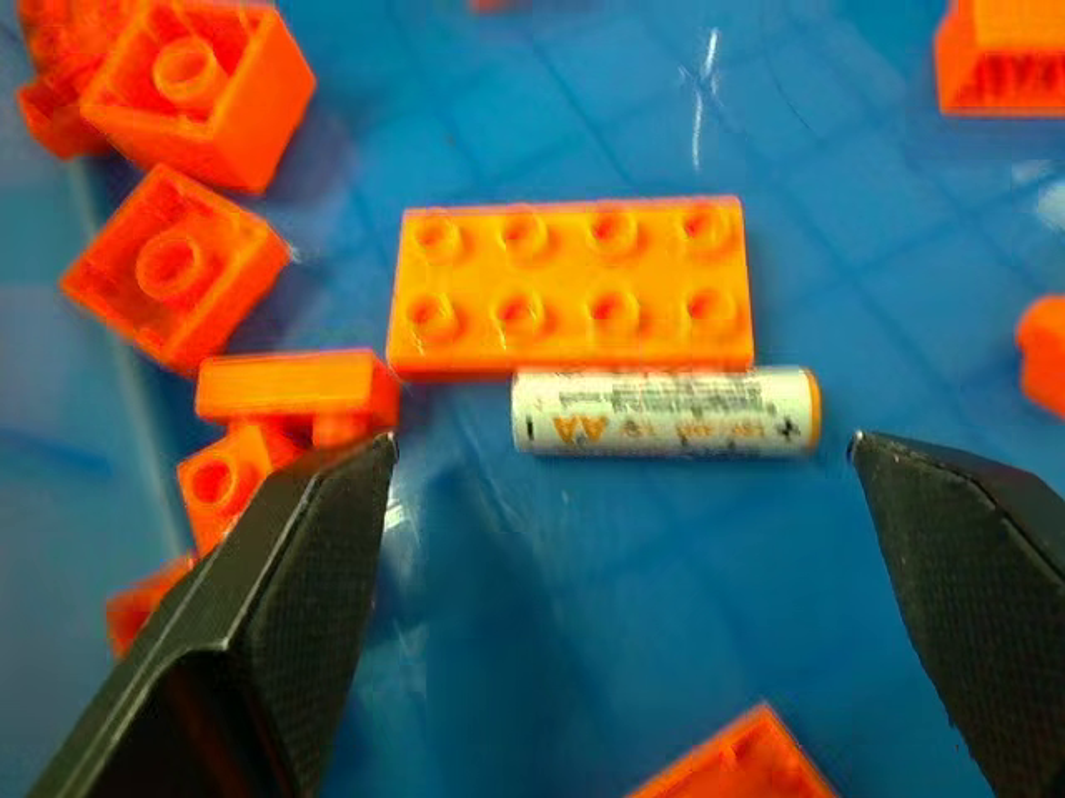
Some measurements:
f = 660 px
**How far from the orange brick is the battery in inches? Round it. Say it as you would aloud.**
One inch

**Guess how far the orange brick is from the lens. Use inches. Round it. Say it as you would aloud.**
Five inches

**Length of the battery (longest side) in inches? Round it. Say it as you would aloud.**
Two inches

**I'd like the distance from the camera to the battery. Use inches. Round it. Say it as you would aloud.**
Four inches

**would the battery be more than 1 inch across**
No

